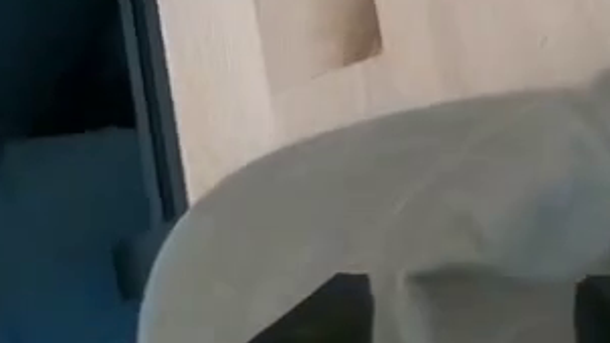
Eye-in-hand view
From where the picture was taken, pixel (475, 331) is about 14.6 cm away.
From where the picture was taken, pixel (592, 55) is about 18.7 cm away.
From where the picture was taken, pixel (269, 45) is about 25.3 cm away.
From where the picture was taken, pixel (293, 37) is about 24.7 cm away.
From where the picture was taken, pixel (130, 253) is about 28.0 cm away.
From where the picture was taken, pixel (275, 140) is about 24.9 cm away.
